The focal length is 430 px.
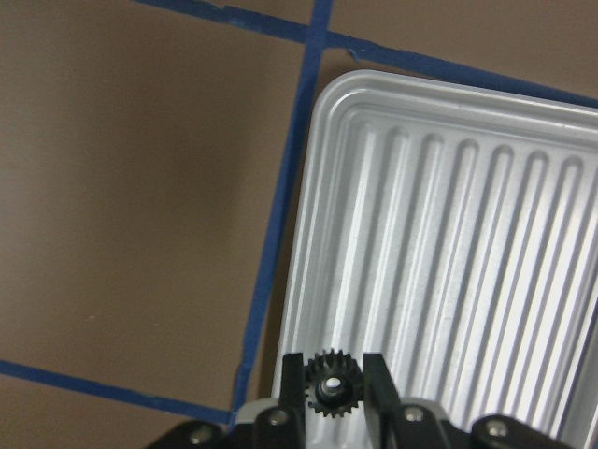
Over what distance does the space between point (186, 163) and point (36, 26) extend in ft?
0.357

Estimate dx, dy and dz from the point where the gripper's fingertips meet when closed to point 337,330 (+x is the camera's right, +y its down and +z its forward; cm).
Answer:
(1.1, 0.8, 10.7)

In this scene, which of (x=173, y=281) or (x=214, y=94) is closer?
(x=214, y=94)

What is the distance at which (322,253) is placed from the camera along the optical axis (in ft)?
0.848

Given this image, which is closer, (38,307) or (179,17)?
(179,17)

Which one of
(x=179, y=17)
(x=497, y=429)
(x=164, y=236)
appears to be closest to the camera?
(x=497, y=429)

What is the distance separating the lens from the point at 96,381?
28.0 centimetres

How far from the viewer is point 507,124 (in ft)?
0.794

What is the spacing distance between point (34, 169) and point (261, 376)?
0.185 metres

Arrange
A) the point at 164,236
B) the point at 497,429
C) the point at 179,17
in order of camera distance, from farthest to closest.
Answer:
the point at 164,236 → the point at 179,17 → the point at 497,429

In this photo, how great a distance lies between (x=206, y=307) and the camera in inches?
10.56

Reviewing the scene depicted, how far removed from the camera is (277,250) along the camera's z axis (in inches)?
10.25

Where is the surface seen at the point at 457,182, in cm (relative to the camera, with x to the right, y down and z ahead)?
(8.9, -2.4, 24.9)

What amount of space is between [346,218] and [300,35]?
10.4cm

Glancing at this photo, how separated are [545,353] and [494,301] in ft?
0.156

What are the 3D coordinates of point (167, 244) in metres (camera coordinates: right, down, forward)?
(-0.080, 0.012, 0.261)

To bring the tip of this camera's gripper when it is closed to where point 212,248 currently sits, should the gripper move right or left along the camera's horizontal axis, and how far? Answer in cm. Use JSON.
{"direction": "left", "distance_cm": 6.5}

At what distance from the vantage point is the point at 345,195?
251 mm

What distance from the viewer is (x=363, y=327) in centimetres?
26.6

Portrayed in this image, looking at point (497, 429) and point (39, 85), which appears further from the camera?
point (39, 85)

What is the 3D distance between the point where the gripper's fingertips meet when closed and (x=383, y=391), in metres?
0.037

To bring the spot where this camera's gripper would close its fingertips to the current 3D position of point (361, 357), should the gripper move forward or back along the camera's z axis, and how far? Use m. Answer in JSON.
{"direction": "forward", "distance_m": 0.109}

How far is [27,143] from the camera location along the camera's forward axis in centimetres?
25.0

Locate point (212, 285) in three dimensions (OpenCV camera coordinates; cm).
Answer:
(-5.4, 3.7, 26.5)

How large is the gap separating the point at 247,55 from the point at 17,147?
144mm

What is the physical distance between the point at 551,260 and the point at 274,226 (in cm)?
16.5

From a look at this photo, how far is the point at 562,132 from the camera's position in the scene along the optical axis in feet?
0.793
